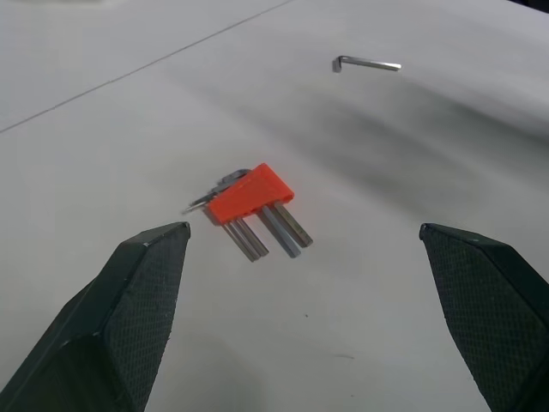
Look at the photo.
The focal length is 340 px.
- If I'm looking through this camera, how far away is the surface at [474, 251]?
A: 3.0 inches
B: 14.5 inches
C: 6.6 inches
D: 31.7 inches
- A: 3.0 inches
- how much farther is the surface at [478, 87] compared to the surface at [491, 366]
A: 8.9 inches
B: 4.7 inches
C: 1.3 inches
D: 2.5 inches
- A: 8.9 inches
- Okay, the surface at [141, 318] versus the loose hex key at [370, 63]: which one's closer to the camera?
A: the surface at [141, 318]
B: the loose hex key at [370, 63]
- A: the surface at [141, 318]
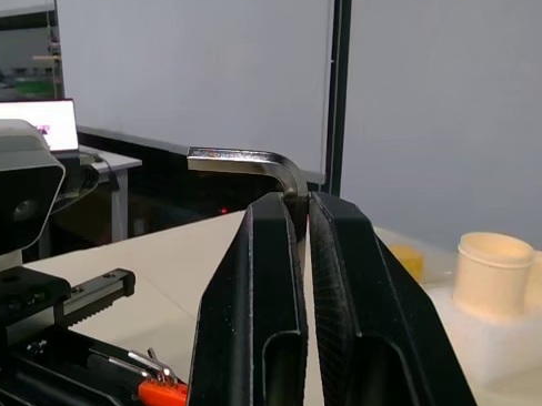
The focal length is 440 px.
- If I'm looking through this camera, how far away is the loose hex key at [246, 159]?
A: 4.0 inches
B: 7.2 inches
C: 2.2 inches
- A: 4.0 inches
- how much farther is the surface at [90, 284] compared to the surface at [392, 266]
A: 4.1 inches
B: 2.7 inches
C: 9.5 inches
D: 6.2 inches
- A: 4.1 inches
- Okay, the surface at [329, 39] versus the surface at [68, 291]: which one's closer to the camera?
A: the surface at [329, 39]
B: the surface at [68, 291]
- B: the surface at [68, 291]
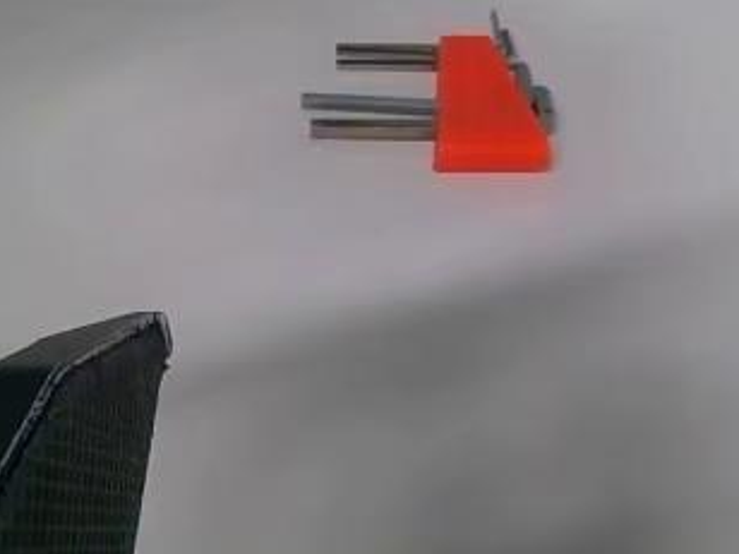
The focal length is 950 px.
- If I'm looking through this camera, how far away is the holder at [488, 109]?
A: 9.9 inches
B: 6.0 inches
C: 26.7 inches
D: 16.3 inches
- A: 9.9 inches
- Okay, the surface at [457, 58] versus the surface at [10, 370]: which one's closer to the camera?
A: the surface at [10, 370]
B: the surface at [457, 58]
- A: the surface at [10, 370]
